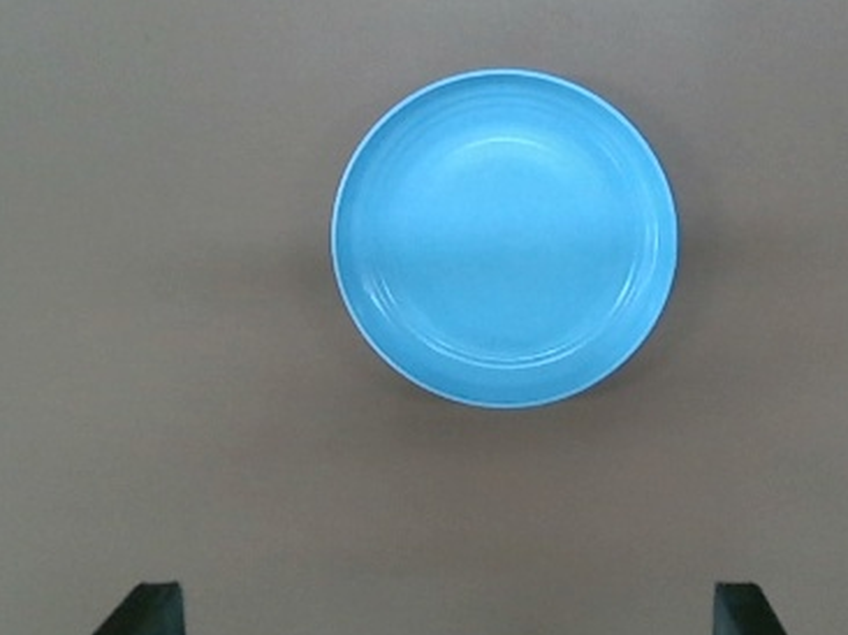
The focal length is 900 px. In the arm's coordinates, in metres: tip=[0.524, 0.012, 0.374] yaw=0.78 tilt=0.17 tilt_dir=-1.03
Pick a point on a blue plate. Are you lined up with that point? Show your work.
Blue plate: at (503, 228)
Going straight down, the gripper lands at: (515, 206)
Offset right in the image: about -0.007 m
Offset up in the image: about -0.013 m
Image right, in the arm's axes = (cos(yaw), sin(yaw)) = (cos(0.78), sin(0.78)) = (0.711, 0.703)
Image up, in the arm's axes = (-sin(yaw), cos(yaw)) = (-0.703, 0.711)
Move = offset right * image right + offset up * image up = -0.007 * (0.711, 0.703) + (-0.013) * (-0.703, 0.711) = (0.004, -0.014) m
Goal = tip + move = (0.524, 0.012) + (0.004, -0.014) = (0.528, -0.002) m
Distance to move = sqrt(0.004^2 + (-0.014)^2) = 0.015 m
Lined up (within 0.02 m)? 0.015 < 0.02, so yes
